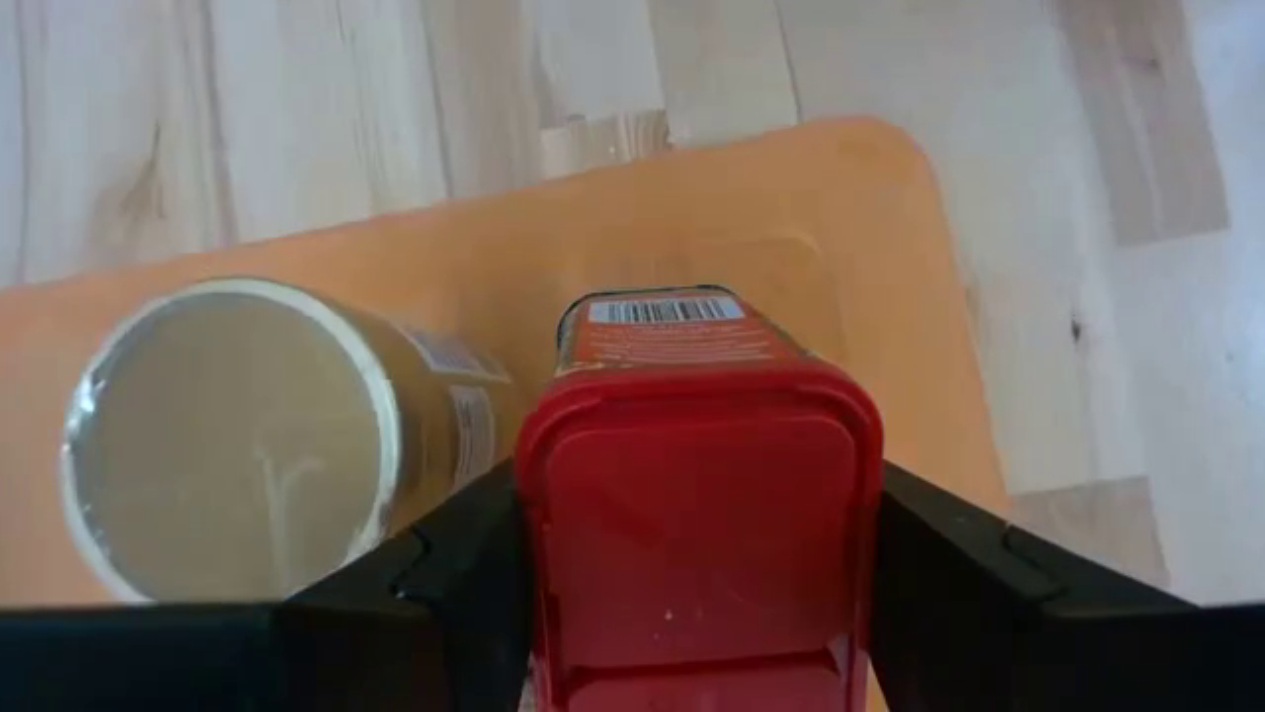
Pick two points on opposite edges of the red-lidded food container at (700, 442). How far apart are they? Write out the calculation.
True span ≈ 4.4 cm
Edge pixels: (522, 499), (878, 499)
Span in pixels = 878 - 522 = 356 px
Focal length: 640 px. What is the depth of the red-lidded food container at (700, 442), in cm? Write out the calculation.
Depth = focal length * true span / span in pixels = 640 * 4.4 / 356 = 7.9 cm
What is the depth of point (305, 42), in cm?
22.7
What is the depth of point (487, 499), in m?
0.082
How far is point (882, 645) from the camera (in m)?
0.086
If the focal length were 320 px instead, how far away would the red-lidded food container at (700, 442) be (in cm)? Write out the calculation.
Depth = focal length * true span / span in pixels = 320 * 4.4 / 356 = 4.0 cm
